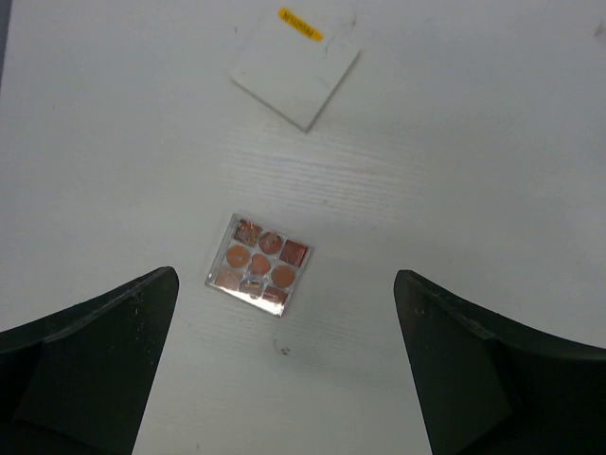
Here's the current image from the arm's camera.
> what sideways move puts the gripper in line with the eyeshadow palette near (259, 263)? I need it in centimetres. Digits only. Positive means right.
-2.8
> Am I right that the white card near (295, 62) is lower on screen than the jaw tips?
no
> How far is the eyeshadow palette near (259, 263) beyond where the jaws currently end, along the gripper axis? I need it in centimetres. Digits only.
9.4
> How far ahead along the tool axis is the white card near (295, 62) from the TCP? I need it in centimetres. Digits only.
20.9
